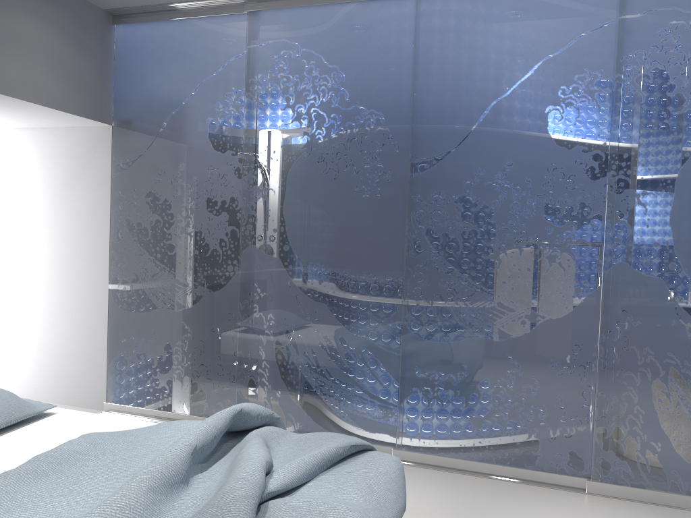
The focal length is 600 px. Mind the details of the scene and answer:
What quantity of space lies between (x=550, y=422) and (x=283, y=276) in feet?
5.70

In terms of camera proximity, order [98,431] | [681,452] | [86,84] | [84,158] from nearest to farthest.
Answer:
[98,431]
[681,452]
[86,84]
[84,158]

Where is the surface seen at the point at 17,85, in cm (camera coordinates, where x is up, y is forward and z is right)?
(97, 336, -184)

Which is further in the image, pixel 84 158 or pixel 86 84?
pixel 84 158

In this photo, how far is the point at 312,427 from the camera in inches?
144

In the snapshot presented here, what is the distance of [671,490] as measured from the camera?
3007 millimetres

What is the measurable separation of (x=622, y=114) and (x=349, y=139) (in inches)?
58.0

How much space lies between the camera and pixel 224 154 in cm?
384

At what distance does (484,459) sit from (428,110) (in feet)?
6.47

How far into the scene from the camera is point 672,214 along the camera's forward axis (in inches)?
117

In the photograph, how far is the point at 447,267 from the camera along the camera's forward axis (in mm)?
3357

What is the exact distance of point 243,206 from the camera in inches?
149

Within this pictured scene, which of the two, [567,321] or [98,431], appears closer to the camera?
[98,431]

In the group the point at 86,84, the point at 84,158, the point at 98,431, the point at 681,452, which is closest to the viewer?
the point at 98,431

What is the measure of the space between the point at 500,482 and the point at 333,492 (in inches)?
62.9

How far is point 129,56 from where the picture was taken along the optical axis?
4048mm

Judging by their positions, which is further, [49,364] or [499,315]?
[49,364]

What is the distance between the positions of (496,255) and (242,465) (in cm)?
194

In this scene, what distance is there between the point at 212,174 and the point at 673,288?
108 inches

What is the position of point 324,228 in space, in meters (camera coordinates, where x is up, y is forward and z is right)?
(0.19, 3.61, -0.12)

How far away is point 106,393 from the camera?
13.7 feet

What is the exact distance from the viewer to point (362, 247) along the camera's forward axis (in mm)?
3539

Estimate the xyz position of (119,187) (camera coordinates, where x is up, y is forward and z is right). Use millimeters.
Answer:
(488, 4103, -1552)
